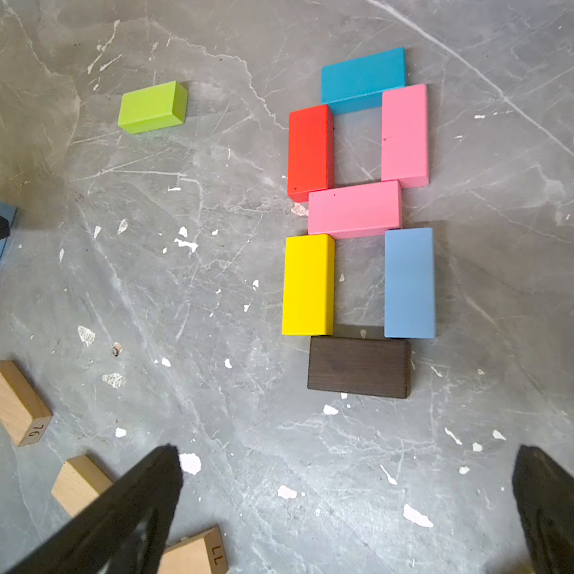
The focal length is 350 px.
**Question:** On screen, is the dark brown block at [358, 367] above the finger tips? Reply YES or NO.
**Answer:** YES

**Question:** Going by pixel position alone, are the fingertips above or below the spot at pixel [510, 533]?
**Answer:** above

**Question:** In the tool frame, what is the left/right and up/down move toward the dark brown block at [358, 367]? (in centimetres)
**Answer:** 1.0 right and 4.9 down

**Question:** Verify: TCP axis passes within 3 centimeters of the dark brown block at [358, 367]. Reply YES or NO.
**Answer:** NO

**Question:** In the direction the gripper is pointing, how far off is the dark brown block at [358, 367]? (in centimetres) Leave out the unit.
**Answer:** 9.3

